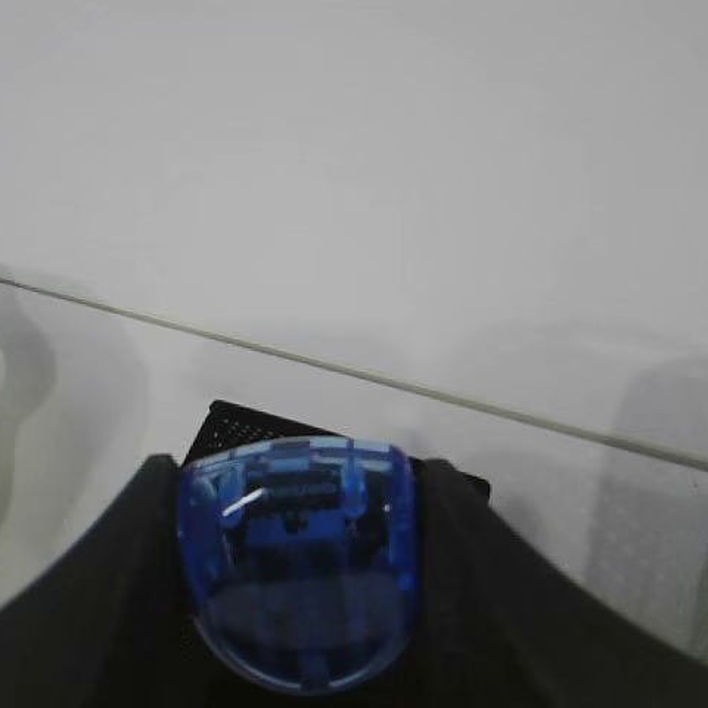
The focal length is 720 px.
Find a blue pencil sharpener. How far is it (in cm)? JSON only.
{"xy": [295, 527], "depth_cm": 10.6}
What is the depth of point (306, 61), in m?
0.47
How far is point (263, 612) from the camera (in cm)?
10.9
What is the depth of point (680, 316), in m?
0.33
